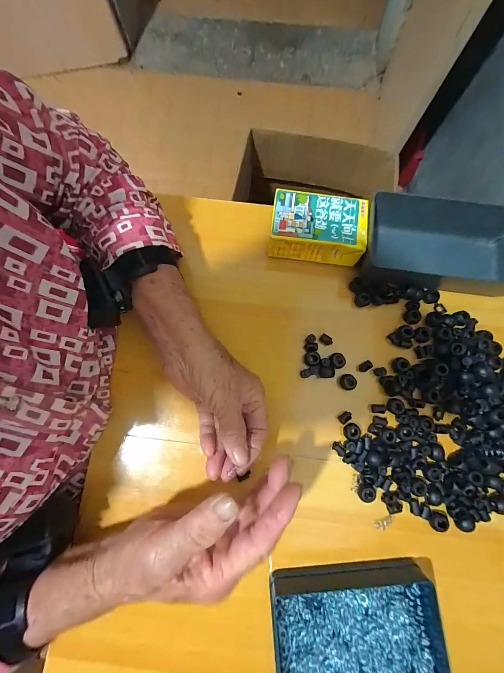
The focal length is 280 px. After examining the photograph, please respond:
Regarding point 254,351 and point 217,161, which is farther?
point 217,161

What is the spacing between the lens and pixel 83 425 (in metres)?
0.27

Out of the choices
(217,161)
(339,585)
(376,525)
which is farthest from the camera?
(217,161)

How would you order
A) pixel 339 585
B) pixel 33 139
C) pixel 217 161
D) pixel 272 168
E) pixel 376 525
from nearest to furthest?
pixel 33 139
pixel 339 585
pixel 376 525
pixel 272 168
pixel 217 161

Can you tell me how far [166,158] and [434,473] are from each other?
150.1 centimetres

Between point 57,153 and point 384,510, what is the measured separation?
447mm

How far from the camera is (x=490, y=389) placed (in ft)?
0.94

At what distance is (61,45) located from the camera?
0.93 m

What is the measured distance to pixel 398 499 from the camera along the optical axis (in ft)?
0.93

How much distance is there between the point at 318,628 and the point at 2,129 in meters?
0.47

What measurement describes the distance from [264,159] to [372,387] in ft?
2.20

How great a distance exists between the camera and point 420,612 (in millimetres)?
261

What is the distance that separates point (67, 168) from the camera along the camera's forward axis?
9.12 inches

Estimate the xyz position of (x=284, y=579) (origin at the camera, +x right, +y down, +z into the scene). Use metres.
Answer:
(0.032, 0.233, 0.265)

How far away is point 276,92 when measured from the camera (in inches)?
43.21

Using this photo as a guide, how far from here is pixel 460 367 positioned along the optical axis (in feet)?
0.97

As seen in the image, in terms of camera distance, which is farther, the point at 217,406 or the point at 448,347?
the point at 448,347

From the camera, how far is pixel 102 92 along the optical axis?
3.567ft

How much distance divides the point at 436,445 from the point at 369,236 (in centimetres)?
23.4

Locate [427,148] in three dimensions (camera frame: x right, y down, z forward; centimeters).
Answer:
(52.7, -56.3, 82.8)

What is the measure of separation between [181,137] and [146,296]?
4.148 ft

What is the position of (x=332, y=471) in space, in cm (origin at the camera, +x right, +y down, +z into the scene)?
(8.6, 14.4, 29.5)

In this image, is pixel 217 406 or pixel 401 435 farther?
pixel 401 435
